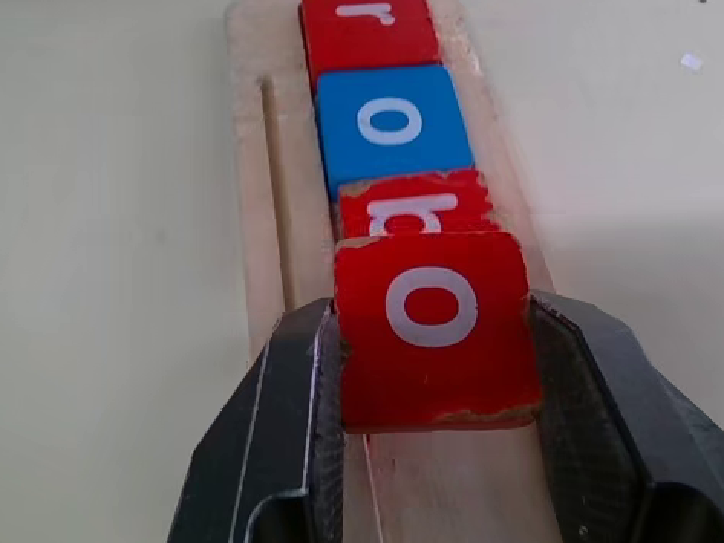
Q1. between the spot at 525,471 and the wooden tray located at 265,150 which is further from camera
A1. The wooden tray located at 265,150.

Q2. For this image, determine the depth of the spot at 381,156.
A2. 0.129 metres.

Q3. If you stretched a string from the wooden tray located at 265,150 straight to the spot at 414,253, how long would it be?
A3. 0.054 metres.

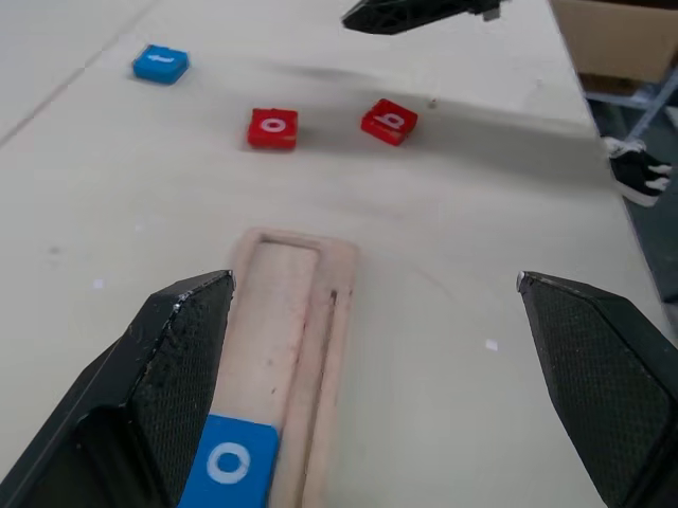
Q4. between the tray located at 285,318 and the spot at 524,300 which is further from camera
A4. The tray located at 285,318.

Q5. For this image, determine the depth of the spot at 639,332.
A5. 0.067 metres.

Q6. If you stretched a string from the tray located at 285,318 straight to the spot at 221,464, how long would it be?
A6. 0.065 metres.

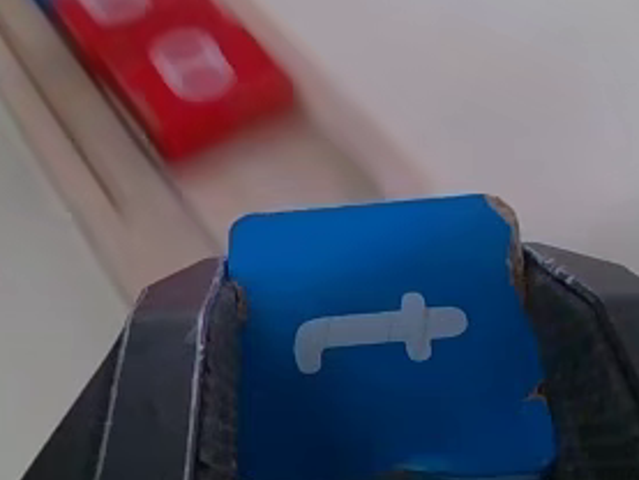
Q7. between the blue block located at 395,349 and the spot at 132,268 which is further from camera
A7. The spot at 132,268.

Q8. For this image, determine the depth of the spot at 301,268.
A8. 0.097 metres.

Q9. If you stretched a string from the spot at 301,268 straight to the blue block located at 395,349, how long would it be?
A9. 0.014 metres.

